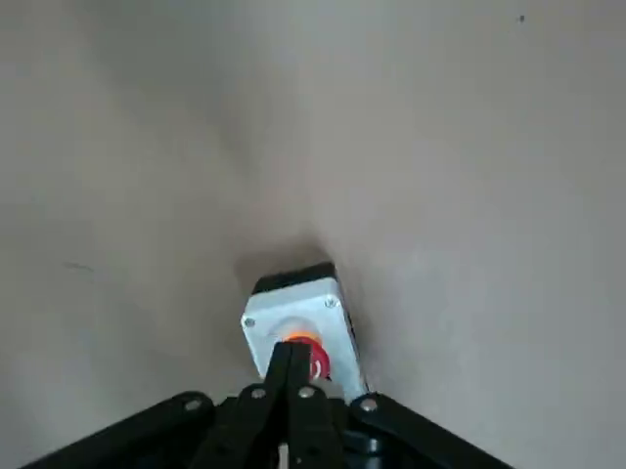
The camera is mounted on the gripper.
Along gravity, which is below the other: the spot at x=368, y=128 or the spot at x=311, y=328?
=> spot at x=368, y=128
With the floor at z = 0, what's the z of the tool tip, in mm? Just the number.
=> 165
